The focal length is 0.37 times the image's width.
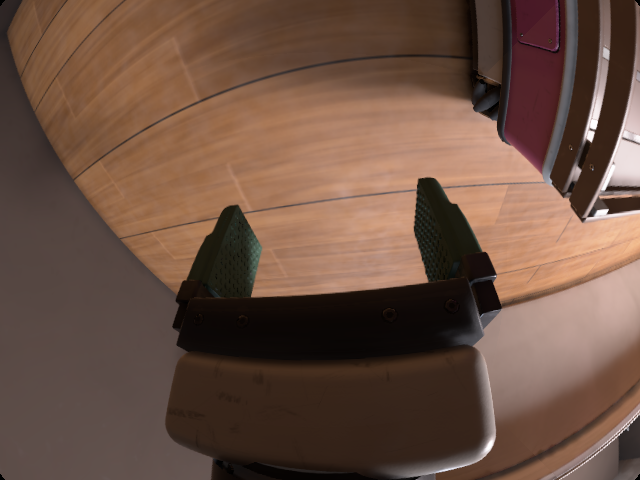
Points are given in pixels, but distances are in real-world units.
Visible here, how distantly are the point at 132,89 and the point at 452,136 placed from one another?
2.090 ft

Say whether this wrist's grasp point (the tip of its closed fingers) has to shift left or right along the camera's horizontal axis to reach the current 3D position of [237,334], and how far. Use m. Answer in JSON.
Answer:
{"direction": "left", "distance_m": 0.030}

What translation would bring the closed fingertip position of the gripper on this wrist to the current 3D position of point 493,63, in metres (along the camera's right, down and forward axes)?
(0.216, -0.213, 0.057)

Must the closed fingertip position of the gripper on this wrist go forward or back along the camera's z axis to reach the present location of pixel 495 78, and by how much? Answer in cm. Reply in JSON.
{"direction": "forward", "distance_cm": 6.7}

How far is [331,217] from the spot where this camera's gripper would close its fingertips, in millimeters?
424

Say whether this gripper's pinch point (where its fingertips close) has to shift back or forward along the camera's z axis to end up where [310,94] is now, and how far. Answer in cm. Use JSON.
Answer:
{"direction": "forward", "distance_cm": 21.4}

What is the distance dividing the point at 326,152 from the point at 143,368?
96.3 centimetres

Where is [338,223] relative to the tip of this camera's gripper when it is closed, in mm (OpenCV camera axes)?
(38, -26, 435)

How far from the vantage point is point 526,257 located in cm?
64.0

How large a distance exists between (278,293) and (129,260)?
1.924ft

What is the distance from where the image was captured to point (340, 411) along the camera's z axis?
4.5cm

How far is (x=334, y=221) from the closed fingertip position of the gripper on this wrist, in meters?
0.43

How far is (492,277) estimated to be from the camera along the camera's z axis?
6.4 centimetres

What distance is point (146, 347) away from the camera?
68.3cm

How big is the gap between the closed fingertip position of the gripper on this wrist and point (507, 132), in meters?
0.27

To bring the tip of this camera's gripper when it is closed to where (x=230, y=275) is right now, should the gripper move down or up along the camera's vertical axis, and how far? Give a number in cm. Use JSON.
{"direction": "down", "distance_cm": 3.0}

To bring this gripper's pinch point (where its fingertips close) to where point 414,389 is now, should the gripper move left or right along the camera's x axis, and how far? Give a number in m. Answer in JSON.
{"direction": "right", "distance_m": 0.016}

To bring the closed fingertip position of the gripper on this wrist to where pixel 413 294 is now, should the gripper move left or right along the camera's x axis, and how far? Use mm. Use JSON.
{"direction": "right", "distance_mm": 21}

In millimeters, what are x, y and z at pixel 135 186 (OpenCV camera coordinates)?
(-482, -140, 483)

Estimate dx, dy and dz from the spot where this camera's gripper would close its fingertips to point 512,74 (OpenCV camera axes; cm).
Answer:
(21.3, -17.5, 3.0)
